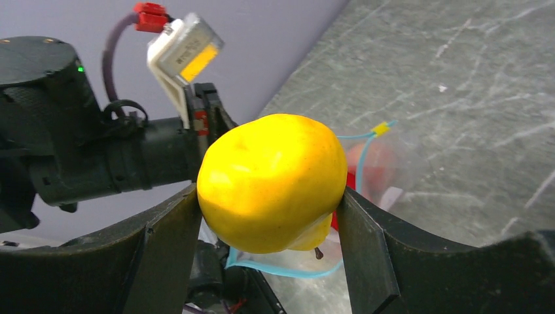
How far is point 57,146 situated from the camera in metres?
0.181

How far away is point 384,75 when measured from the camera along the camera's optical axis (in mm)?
520

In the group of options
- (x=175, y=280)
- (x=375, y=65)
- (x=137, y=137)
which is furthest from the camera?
(x=375, y=65)

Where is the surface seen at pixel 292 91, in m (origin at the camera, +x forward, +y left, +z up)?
(0.650, -0.022, 0.147)

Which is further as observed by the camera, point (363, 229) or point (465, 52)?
point (465, 52)

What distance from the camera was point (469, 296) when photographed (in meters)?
0.050

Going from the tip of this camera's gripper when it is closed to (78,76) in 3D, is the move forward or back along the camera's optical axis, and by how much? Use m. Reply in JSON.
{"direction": "forward", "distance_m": 0.026}

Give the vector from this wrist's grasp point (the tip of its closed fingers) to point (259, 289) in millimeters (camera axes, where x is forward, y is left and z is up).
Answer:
(335, 34, -210)

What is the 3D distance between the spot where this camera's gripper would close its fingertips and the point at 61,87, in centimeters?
13.9

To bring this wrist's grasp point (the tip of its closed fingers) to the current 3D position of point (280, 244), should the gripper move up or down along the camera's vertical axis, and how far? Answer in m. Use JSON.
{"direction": "down", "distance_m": 0.020}

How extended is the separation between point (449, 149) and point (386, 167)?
3.54 inches

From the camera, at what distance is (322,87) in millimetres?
600

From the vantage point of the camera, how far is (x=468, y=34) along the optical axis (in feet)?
1.500

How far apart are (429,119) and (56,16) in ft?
1.920

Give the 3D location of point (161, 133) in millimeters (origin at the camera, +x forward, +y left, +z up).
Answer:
(223, 95, 17)

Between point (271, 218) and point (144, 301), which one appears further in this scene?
point (271, 218)

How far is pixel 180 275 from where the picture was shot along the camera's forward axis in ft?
0.370

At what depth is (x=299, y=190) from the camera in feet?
0.373

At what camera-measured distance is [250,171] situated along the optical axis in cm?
11.4

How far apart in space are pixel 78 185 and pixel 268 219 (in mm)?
170

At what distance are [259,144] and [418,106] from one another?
41.5 centimetres

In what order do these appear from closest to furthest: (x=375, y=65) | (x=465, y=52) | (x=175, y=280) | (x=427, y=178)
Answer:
1. (x=175, y=280)
2. (x=427, y=178)
3. (x=465, y=52)
4. (x=375, y=65)

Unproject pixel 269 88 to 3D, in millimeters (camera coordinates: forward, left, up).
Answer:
(687, 32, 162)

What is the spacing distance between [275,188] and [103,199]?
0.641 metres

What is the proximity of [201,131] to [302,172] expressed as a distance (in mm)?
124

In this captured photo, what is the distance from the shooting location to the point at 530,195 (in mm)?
333

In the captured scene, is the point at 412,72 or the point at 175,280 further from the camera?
the point at 412,72
